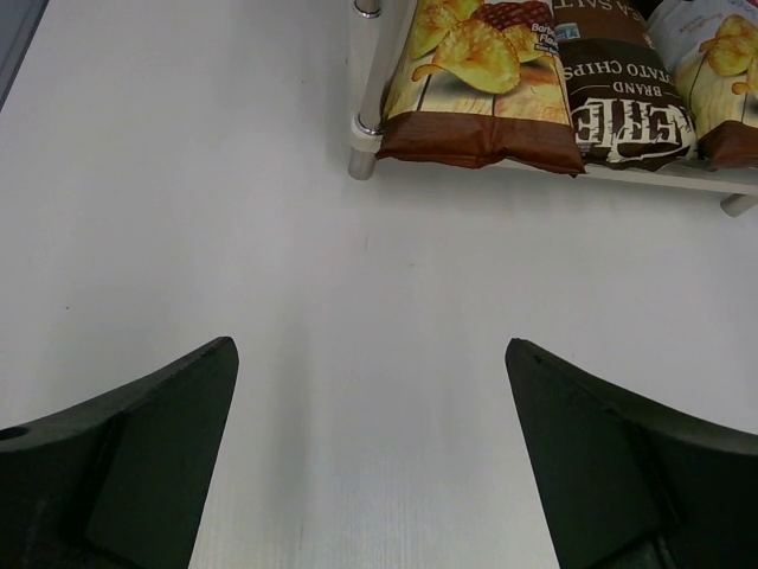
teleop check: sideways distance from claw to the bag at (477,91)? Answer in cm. right by 7.9 centimetres
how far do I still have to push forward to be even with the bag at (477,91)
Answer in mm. around 283 millimetres
